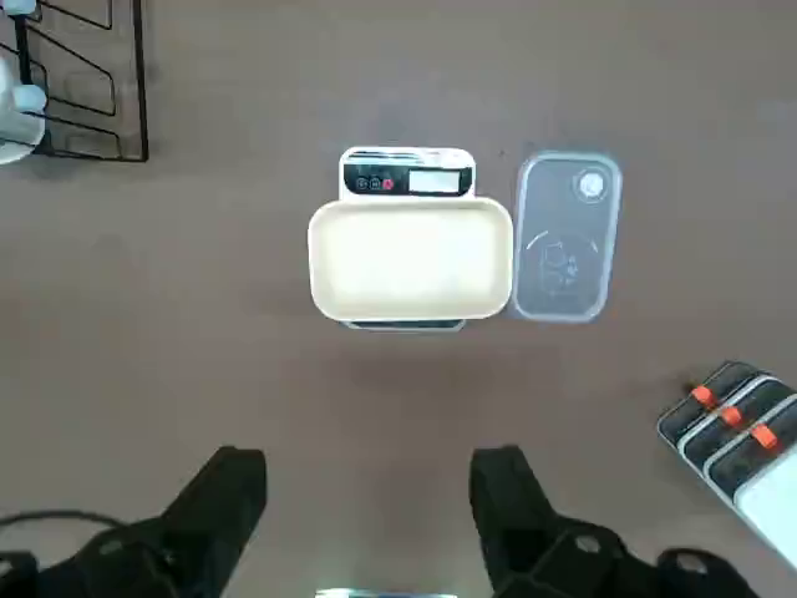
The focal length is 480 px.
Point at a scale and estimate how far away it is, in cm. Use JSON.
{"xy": [409, 182], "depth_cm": 52.7}
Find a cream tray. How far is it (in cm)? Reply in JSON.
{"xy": [411, 254], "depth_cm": 51.9}
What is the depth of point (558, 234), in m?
0.552
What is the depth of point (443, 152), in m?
0.524
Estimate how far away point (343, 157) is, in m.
0.523
